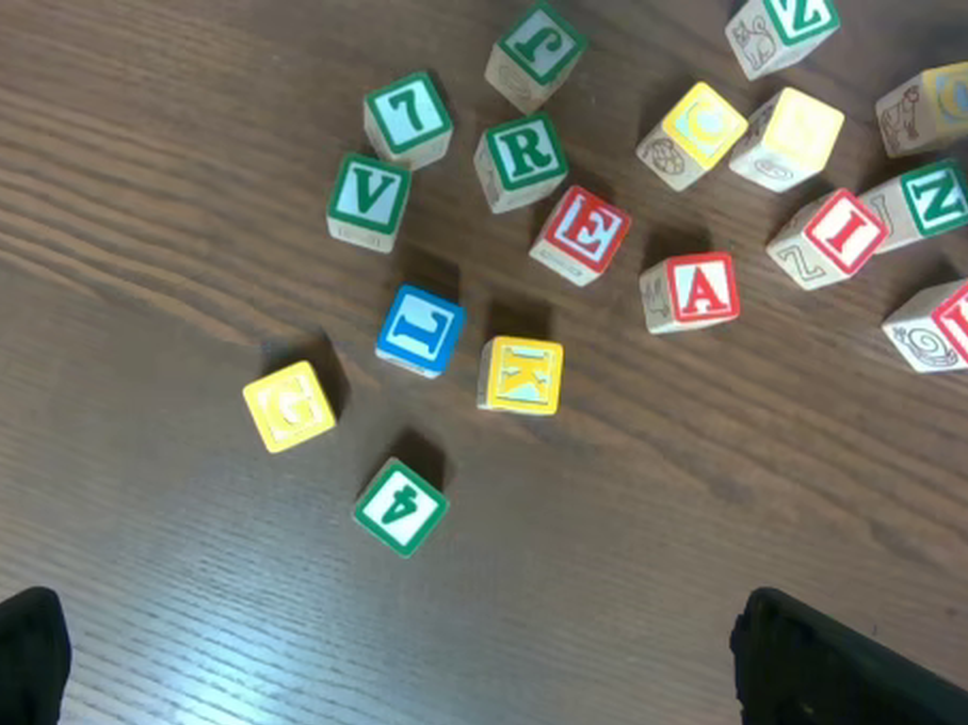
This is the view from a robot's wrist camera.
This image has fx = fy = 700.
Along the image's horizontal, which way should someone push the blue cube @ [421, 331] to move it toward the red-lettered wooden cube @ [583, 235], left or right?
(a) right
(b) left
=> a
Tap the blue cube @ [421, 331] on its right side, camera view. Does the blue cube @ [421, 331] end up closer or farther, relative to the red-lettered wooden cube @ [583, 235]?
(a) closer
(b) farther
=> b
